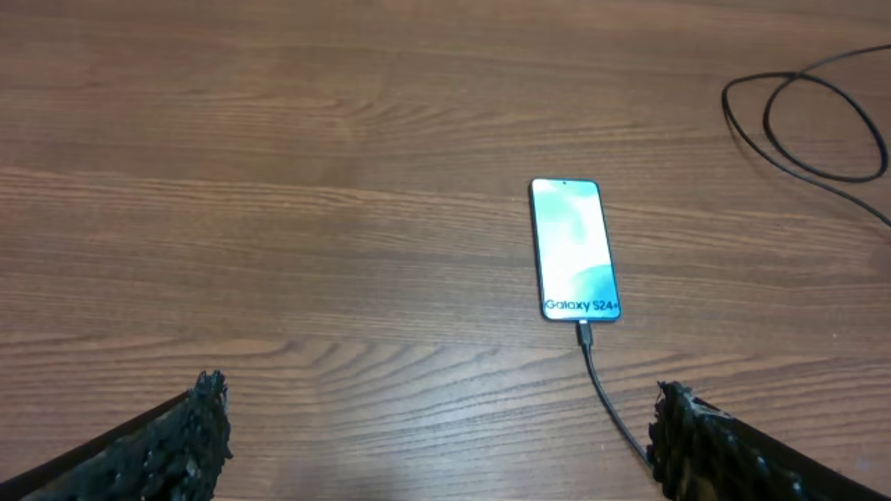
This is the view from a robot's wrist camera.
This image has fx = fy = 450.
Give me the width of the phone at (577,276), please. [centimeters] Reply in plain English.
The estimated width of the phone at (577,276) is 7.7 centimeters.
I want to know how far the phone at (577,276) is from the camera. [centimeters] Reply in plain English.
Looking through the camera, the phone at (577,276) is about 43.8 centimeters away.
